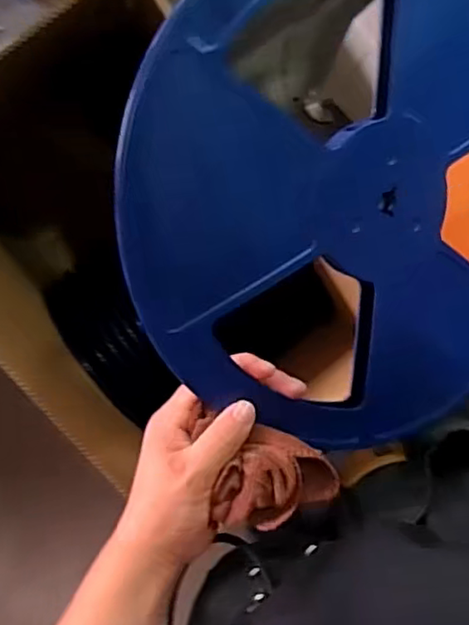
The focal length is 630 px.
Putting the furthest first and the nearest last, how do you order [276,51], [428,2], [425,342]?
1. [276,51]
2. [425,342]
3. [428,2]

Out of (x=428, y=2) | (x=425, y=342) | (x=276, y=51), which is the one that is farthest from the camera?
(x=276, y=51)

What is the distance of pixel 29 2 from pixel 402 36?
0.590 m

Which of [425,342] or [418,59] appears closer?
[418,59]

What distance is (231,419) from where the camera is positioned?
0.374m

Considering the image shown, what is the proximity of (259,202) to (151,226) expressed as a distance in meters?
0.065

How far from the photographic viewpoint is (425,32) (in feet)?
1.186

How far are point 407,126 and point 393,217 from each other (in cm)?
5.6

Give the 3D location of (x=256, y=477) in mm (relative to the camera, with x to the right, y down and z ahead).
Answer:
(13, 96, 365)

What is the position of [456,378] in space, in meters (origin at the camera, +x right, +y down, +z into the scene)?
(0.155, 0.046, 0.431)

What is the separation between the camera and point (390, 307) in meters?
0.403

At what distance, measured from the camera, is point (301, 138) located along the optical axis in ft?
1.159

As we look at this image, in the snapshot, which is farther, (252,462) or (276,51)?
(276,51)

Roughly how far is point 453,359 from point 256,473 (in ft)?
0.536

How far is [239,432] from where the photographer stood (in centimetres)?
37.5

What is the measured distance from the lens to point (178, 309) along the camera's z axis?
0.348 meters

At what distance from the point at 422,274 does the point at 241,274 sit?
12.8cm

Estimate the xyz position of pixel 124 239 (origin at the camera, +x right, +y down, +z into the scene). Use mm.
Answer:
(-58, -38, 331)

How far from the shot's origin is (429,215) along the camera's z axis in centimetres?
39.7

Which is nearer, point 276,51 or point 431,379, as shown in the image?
point 431,379

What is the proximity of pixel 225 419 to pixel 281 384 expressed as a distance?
0.042 meters

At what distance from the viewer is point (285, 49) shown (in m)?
1.153

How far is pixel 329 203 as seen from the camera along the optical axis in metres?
0.366
